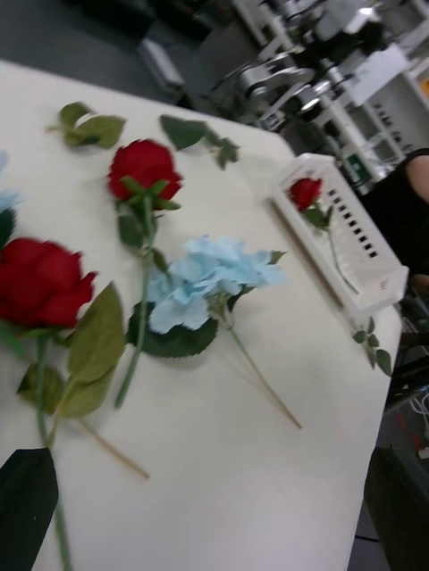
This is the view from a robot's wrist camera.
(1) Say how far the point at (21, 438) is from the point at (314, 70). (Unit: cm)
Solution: About 245.8 centimeters.
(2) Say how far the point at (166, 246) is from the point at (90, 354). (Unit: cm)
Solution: About 22.6 centimeters.
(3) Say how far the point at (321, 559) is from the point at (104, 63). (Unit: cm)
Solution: About 260.3 centimeters.
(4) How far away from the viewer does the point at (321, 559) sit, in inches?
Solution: About 15.1 inches.
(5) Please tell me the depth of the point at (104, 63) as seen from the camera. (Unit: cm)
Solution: About 218.0 centimeters.
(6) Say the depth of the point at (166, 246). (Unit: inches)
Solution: About 18.2 inches.
